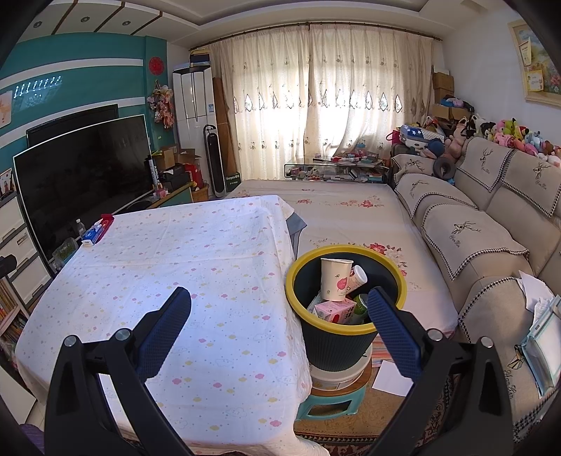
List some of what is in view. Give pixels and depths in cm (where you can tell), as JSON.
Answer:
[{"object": "pink carton", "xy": [335, 310], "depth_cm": 35.9}, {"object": "paper cup", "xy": [335, 279], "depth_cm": 41.1}, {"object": "beige sofa", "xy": [491, 228]}]

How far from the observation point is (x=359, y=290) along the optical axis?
0.474 meters

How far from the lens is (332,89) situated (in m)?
2.248

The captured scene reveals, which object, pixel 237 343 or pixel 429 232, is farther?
pixel 429 232

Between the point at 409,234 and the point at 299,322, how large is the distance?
4.406 ft

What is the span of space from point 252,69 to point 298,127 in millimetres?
1047

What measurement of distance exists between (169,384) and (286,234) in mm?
389

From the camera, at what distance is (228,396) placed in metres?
0.173

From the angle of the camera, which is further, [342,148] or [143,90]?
[342,148]

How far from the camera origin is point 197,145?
95.11 inches

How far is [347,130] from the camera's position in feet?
8.119

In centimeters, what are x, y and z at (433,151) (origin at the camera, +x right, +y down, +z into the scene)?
(155.4, -78.3, 164.8)

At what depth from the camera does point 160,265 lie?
0.377 metres

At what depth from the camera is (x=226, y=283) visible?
0.330 m

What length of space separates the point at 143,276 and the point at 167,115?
8.079 feet

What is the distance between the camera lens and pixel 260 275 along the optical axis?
0.343m

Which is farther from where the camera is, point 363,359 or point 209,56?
point 209,56

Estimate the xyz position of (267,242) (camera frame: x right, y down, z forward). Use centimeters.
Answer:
(-2.2, 2.6, 42.2)
